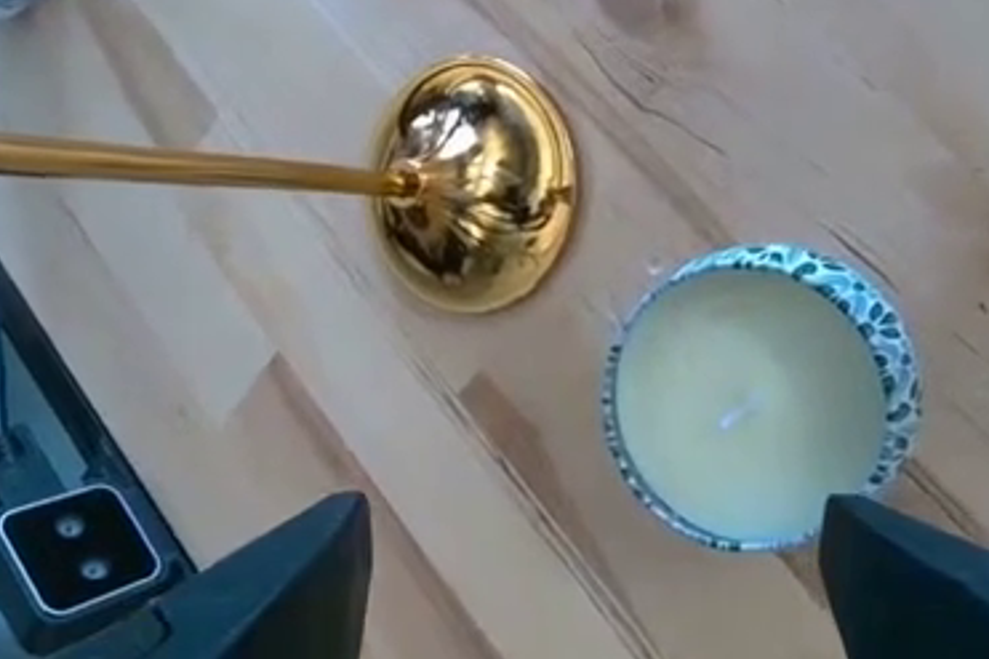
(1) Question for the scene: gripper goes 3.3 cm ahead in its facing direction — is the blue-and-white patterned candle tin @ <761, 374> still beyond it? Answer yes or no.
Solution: yes
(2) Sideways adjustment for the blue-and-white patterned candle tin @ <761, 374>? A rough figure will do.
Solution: Roughly 4 cm right for the blue-and-white patterned candle tin @ <761, 374>.
